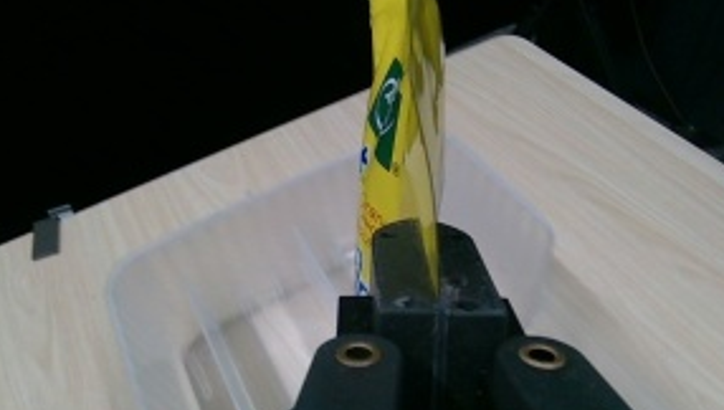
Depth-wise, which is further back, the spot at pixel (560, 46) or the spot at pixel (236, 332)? The spot at pixel (560, 46)
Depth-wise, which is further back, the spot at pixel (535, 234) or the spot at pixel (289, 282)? The spot at pixel (289, 282)
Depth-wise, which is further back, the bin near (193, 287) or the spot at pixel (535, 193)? The spot at pixel (535, 193)
